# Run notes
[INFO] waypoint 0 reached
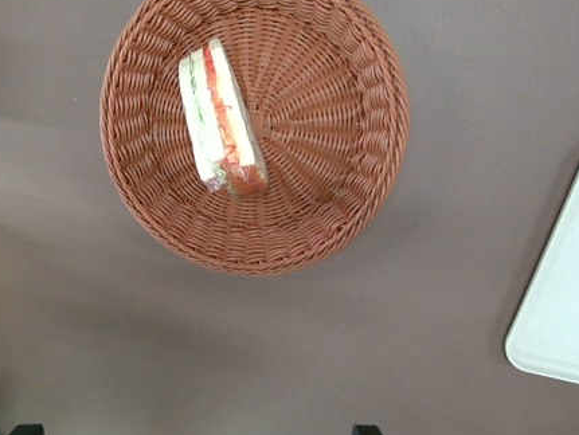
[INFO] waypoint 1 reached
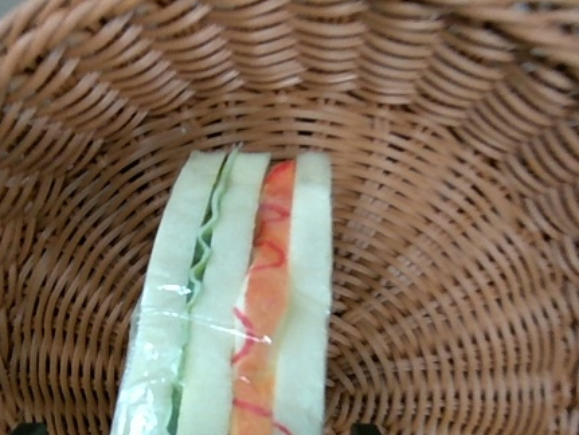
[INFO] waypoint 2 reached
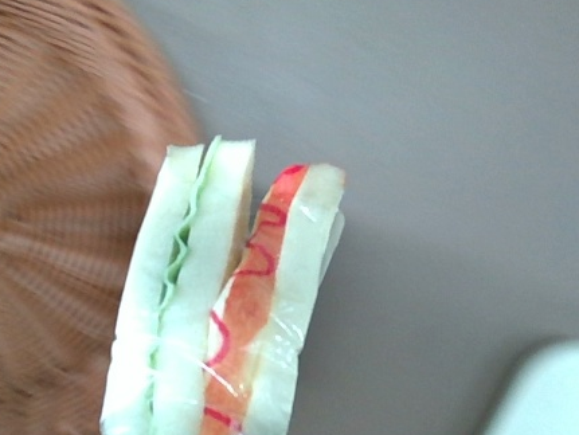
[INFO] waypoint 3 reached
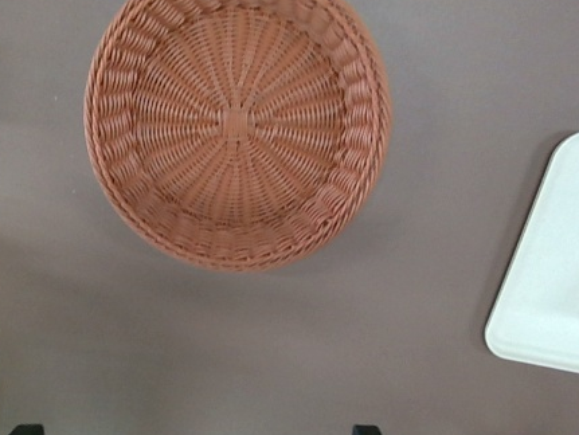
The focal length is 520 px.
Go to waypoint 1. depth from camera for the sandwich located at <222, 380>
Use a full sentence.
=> Measured from the camera, the sandwich located at <222, 380> is 12.0 cm away.
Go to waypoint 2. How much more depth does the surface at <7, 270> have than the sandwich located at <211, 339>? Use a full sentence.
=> Depth-wise, the surface at <7, 270> exceeds the sandwich located at <211, 339> by 16.5 cm.
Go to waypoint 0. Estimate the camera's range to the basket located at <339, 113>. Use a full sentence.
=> The basket located at <339, 113> sits 53.5 cm from the camera.
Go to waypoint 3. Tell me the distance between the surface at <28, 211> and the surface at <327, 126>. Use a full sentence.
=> Going straight from the surface at <28, 211> to the surface at <327, 126> covers 34.5 cm.
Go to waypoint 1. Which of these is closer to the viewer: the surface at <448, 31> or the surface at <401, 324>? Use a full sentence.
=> Of the surface at <448, 31> and the surface at <401, 324>, the lower depth value goes to the surface at <448, 31>.
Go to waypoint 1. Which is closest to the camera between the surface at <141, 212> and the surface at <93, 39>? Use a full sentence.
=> Comparing how far the surface at <141, 212> and the surface at <93, 39> are from the camera, the nearer is the surface at <93, 39>.
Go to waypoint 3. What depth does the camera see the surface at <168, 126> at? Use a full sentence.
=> The surface at <168, 126> is at a depth of 54.3 cm.
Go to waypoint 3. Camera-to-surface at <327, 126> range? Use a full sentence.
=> The scene depth at the surface at <327, 126> is 55.0 cm.
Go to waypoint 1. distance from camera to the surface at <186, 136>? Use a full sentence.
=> The distance from the camera to the surface at <186, 136> is 18.3 cm.
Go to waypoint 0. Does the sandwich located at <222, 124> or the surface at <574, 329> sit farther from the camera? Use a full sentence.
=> Of the sandwich located at <222, 124> and the surface at <574, 329>, the camera is farther from the surface at <574, 329>.
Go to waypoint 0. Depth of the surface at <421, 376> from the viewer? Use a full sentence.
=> Seen from the camera, the surface at <421, 376> lies at a depth of 61.9 cm.
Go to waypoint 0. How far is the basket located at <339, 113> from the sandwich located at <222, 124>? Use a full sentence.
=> The Euclidean distance from the basket located at <339, 113> to the sandwich located at <222, 124> measures 13.5 cm.
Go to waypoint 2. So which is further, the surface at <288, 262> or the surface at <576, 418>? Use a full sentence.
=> Out of the surface at <288, 262> and the surface at <576, 418>, the one further from the camera is the surface at <576, 418>.
